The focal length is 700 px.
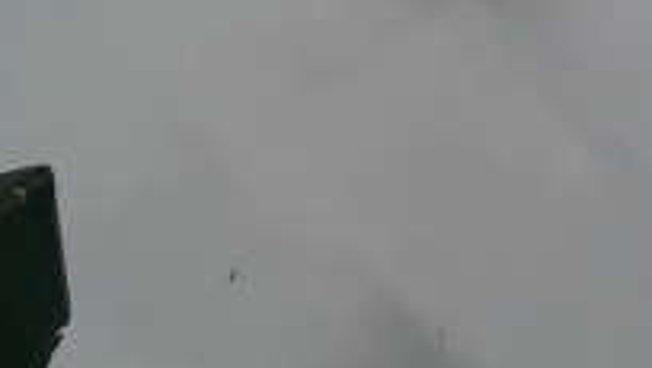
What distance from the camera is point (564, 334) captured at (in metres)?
0.157

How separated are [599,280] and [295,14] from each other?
0.106 metres

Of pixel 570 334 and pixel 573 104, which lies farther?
pixel 573 104

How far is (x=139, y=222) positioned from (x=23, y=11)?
0.244ft

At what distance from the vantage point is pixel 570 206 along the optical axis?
17.1 cm

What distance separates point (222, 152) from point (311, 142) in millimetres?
22

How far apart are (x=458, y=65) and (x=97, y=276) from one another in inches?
4.22

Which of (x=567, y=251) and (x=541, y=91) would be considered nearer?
(x=567, y=251)

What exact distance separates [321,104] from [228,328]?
0.062 meters

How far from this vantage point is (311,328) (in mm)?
155

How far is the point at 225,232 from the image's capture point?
164 mm

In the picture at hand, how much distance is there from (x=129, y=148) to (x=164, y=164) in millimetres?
10

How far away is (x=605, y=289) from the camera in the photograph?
0.161 metres

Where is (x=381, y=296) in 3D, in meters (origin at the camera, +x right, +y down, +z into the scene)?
(0.013, 0.025, 0.159)

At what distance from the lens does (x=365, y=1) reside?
7.80 inches

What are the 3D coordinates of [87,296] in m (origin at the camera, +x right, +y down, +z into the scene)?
(-0.053, 0.025, 0.156)

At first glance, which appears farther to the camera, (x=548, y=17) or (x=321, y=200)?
(x=548, y=17)

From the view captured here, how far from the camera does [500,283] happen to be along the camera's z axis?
6.36 inches

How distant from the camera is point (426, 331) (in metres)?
0.156

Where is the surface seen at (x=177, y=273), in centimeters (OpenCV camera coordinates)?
(-3.3, 2.0, 16.0)

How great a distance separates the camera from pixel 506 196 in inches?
6.76
